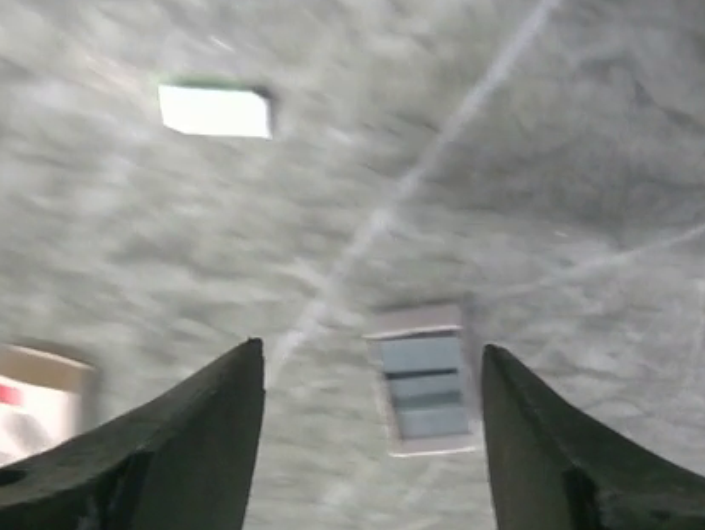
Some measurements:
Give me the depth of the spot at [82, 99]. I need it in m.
0.200 m

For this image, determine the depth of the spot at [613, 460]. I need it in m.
0.081 m

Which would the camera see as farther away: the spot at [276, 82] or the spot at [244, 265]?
the spot at [244, 265]

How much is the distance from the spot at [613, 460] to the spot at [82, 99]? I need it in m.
0.178 m

